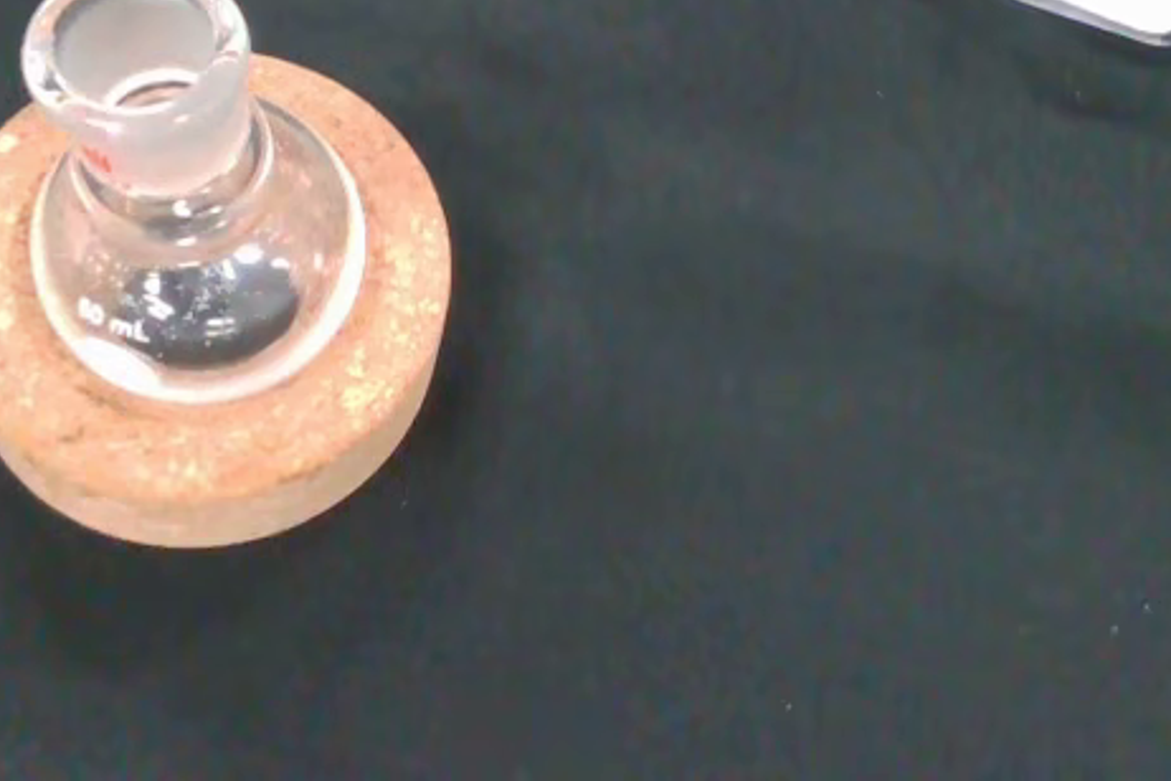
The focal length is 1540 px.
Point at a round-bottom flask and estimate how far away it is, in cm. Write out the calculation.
Location: (198, 224)
Opposite edges: (43, 186), (347, 174)
Size in pixels = sqrt((347 - 43)**2 + (186 - 174)**2) = 304 px
Physical size ~ 5.4 cm
Distance from the camera = focal length * physical size / size in pixels = 1540 * 5.4 / 304 = 27.4 cm
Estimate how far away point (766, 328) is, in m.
0.347
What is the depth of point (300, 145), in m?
0.290
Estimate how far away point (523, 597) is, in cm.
31.1
